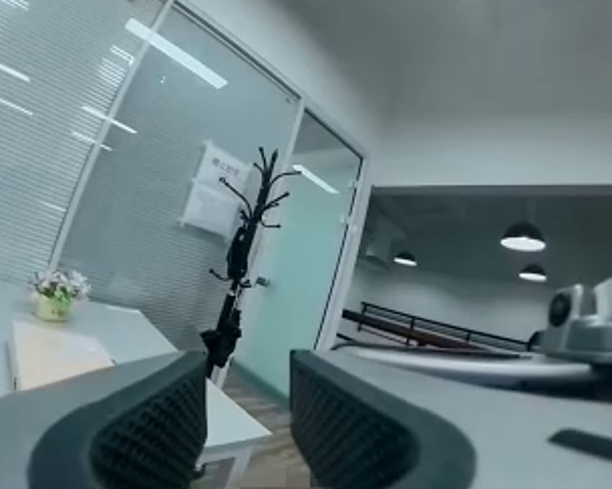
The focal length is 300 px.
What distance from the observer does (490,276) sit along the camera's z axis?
5527 mm

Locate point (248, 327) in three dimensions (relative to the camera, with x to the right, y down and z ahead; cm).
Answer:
(-37.6, 56.8, 203.0)

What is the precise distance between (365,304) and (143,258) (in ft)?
19.984

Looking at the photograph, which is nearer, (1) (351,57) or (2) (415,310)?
(1) (351,57)

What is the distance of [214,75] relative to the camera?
1.449 metres

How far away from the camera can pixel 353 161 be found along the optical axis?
253.6 cm

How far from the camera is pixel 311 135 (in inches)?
83.68

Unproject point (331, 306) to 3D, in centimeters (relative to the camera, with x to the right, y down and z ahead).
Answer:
(20.2, 49.3, 242.9)

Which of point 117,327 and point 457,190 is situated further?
point 457,190

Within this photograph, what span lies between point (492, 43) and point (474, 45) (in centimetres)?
16.8

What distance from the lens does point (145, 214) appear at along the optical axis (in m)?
1.301

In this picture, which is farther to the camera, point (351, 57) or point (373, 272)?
point (373, 272)

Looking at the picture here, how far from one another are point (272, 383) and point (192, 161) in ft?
5.906

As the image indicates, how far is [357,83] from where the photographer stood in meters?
2.393

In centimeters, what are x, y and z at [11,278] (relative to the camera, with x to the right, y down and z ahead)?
(-117.0, 18.9, 88.7)

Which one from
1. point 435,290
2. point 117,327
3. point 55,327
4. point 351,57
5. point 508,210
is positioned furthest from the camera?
point 435,290

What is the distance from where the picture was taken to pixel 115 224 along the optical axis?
1203 millimetres

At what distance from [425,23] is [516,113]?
1194mm

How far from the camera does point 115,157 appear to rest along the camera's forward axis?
1.151 meters

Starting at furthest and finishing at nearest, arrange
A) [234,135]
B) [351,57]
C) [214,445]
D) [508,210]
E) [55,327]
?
1. [508,210]
2. [351,57]
3. [234,135]
4. [55,327]
5. [214,445]

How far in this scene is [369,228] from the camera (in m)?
5.464

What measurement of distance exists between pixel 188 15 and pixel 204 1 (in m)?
0.166

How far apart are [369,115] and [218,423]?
257.8 centimetres
